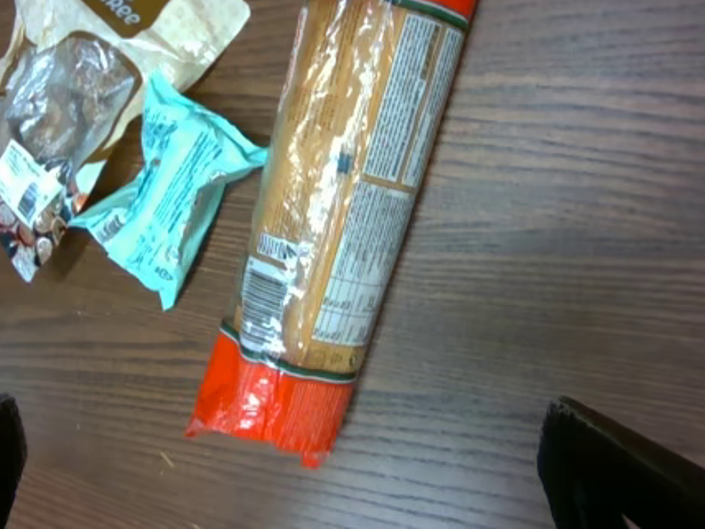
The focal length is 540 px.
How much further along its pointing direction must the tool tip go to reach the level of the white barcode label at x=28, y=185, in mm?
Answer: 262 mm.
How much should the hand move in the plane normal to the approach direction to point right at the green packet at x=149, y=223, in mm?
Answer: Left 78 mm, down 56 mm.
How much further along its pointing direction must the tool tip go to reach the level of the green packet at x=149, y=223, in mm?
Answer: 215 mm.
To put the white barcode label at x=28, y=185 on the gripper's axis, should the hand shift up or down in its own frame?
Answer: Down.
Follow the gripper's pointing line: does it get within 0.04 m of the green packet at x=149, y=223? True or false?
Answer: False.
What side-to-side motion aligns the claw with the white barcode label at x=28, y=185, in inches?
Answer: Left 7 in.
